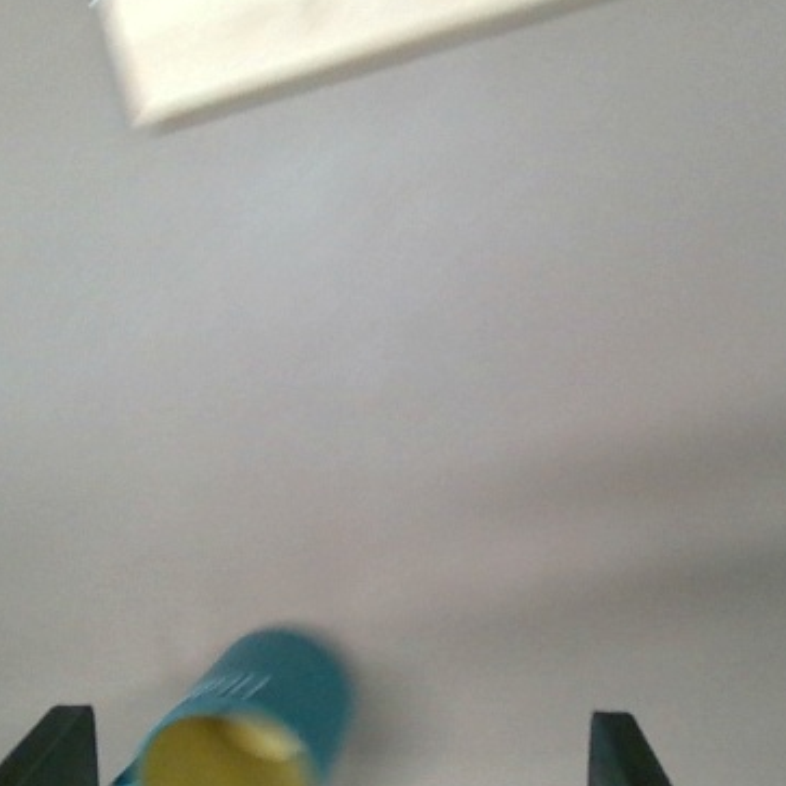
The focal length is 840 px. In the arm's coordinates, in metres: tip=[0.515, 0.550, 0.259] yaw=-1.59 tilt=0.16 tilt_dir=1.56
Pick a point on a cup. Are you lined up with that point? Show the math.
Cup: at (226, 778)
Spot straight below the gripper: (465, 481)
Offset right in the picture: about -0.112 m
Offset up in the picture: about -0.139 m
Picture right, in the arm's axes = (cos(yaw), sin(yaw)) = (cos(-1.59), sin(-1.59)) = (-0.019, -1.000)
Picture up, in the arm's axes = (-sin(yaw), cos(yaw)) = (1.000, -0.019)
Move = offset right * picture right + offset up * picture up = -0.112 * (-0.019, -1.000) + (-0.139) * (1.000, -0.019) = (-0.137, 0.115) m
New position = tip + move = (0.515, 0.550) + (-0.137, 0.115) = (0.378, 0.665) m
Length of the move = sqrt((-0.137)^2 + 0.115^2) = 0.179 m
Lined up (within 0.02 m)? 0.179 >= 0.02, so no
